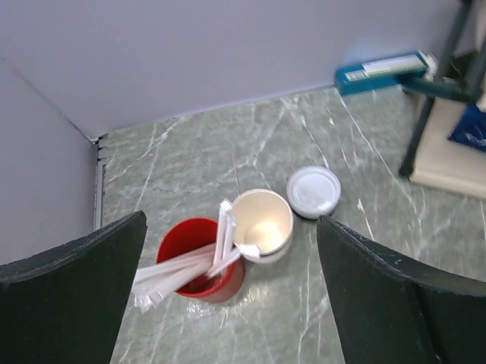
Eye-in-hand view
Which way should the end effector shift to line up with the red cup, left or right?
left
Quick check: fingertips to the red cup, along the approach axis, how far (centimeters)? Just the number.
14.5
